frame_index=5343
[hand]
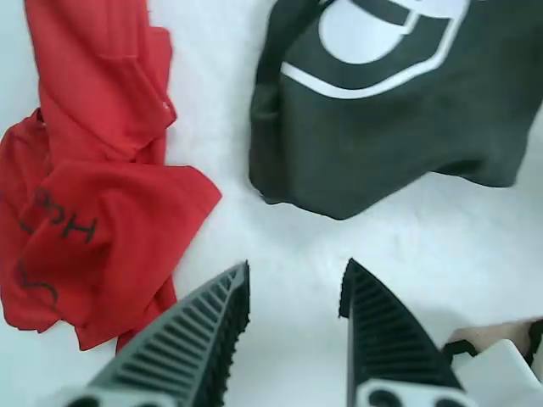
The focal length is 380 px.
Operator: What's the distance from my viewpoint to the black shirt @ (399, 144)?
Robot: About 20.8 cm
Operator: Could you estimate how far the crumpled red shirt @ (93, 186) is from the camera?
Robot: About 22.3 cm
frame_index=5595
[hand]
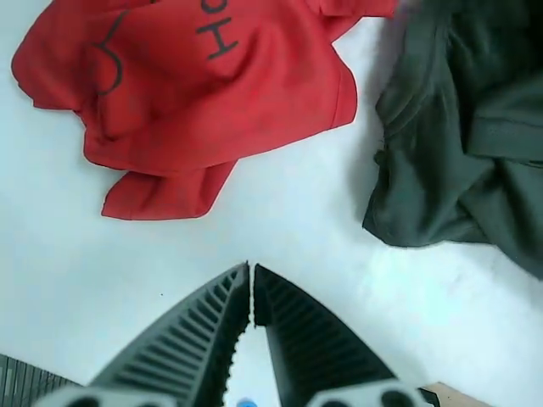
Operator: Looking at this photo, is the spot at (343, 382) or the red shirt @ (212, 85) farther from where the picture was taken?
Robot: The red shirt @ (212, 85)
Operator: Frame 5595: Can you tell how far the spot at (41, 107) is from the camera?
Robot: About 23.8 cm
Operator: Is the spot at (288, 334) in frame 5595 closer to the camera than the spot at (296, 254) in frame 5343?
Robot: Yes
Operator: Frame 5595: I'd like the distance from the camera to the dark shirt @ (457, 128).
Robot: About 20.2 cm
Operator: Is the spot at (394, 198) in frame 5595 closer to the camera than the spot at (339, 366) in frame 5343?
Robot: Yes
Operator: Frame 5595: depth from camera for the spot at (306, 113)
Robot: About 20.0 cm
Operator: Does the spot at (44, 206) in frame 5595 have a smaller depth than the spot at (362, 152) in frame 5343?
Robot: No
